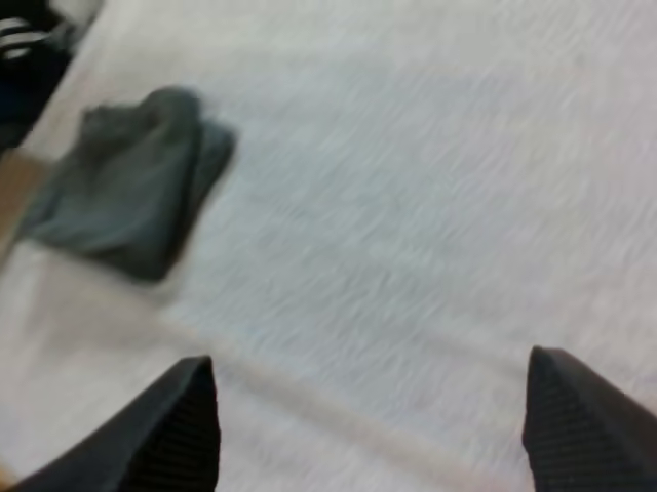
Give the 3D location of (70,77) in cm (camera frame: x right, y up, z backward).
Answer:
(-28.7, 19.3, -68.2)

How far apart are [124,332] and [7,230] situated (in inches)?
9.04

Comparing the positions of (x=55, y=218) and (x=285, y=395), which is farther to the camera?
(x=55, y=218)

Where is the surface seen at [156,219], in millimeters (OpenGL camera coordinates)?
(-146, 29, -511)

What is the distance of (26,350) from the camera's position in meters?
0.546

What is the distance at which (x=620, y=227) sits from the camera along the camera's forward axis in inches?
14.58

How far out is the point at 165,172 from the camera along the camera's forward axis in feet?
1.724

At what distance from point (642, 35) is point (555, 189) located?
11.8 centimetres

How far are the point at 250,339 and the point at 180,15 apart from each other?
0.362m

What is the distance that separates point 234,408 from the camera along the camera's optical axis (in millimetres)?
429

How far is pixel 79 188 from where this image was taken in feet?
1.888

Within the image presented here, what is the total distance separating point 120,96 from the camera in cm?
62.5

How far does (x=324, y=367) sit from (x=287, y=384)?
2.9cm

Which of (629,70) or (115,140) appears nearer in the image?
(629,70)

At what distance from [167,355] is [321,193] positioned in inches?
6.67

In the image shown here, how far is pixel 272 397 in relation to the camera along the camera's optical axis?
419mm

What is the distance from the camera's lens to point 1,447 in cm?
51.5

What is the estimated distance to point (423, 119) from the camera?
45.5 centimetres

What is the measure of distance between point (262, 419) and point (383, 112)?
24.1 centimetres

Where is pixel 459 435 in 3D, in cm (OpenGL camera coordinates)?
(7.0, -10.2, -35.8)
